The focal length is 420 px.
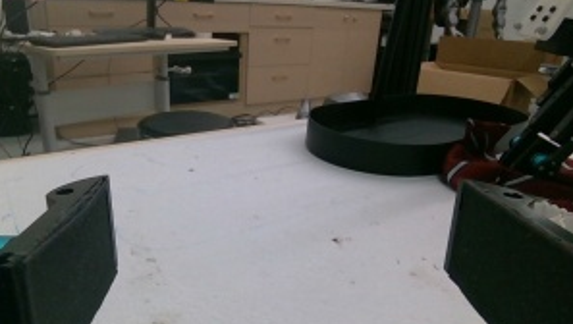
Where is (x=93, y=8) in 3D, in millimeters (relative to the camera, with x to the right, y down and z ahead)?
(-1010, -803, 2114)

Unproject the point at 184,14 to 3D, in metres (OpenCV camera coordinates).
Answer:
(-0.547, -0.781, 2.201)

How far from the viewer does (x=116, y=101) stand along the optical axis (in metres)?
1.95

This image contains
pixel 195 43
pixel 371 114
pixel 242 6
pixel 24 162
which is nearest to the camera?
pixel 24 162

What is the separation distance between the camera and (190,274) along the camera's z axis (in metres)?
0.23

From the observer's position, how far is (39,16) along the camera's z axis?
2.00m

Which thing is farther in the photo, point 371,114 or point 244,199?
point 371,114

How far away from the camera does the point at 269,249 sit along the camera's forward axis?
0.26 meters

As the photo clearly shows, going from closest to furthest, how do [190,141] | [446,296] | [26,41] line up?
[446,296]
[190,141]
[26,41]

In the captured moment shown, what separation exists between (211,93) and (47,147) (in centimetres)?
118.2

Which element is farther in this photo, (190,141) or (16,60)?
(16,60)

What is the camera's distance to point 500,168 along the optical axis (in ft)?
1.26

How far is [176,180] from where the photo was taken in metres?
0.35

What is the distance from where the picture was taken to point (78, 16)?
2091 mm

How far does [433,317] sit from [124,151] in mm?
320

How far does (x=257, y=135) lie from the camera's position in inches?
19.29

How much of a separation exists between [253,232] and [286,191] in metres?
0.07

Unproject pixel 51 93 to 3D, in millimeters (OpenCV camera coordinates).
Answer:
(-1005, -294, 1692)

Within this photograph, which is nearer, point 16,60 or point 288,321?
point 288,321

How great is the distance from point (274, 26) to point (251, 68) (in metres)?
0.30

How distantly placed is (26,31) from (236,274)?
1785mm

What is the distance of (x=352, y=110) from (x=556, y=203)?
24.6 cm

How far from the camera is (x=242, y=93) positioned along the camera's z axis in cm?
266.6
